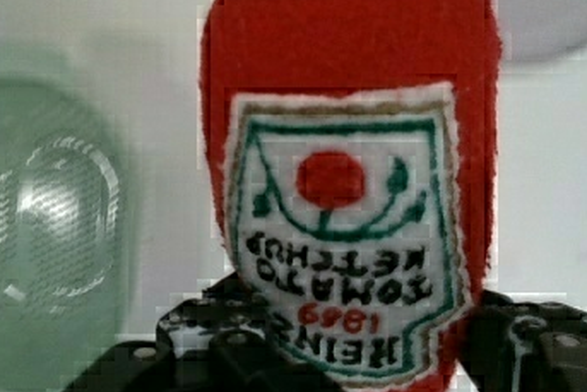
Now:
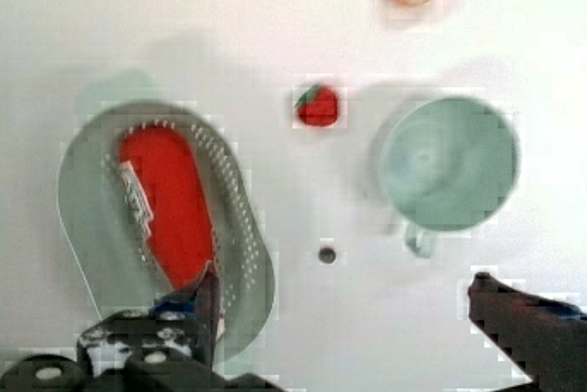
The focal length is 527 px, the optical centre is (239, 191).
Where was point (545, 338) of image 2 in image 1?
on the gripper
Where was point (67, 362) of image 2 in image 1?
on the gripper
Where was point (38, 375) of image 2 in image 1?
on the gripper
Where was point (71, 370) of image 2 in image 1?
on the gripper
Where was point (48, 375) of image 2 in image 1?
on the gripper
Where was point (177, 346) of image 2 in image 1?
on the gripper
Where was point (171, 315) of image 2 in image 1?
on the gripper
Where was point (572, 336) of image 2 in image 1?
on the gripper
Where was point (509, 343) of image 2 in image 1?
on the gripper
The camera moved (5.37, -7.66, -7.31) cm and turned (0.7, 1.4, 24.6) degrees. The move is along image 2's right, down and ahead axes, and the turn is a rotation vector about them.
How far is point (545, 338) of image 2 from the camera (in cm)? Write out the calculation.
Match in image 1: it moves with the camera, so can't triangulate
Depth ≈ 13.1 cm
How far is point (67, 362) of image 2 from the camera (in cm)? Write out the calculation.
Match in image 1: it moves with the camera, so can't triangulate
Depth ≈ 10.0 cm
